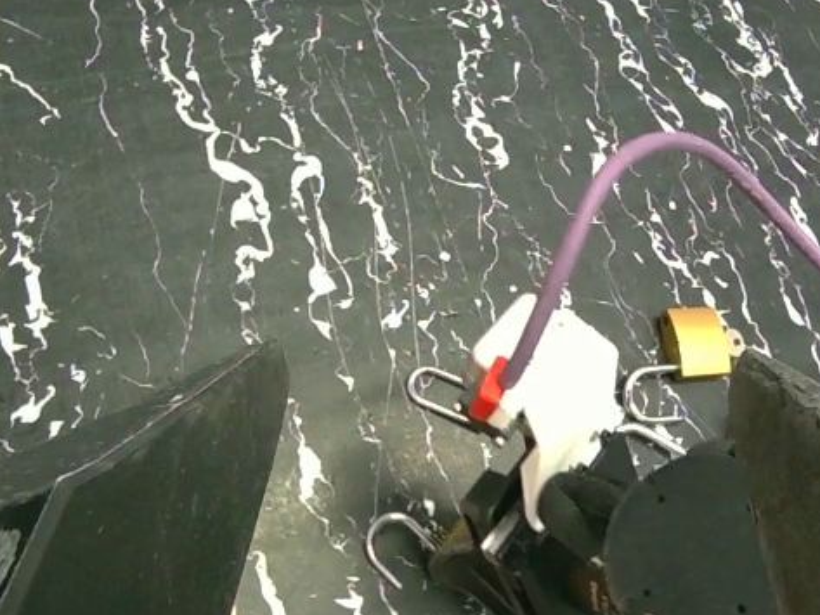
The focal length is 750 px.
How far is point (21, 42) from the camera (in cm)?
43.3
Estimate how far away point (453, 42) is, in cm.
55.0
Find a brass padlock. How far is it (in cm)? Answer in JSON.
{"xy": [702, 343], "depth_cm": 50.1}
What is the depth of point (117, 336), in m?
0.388
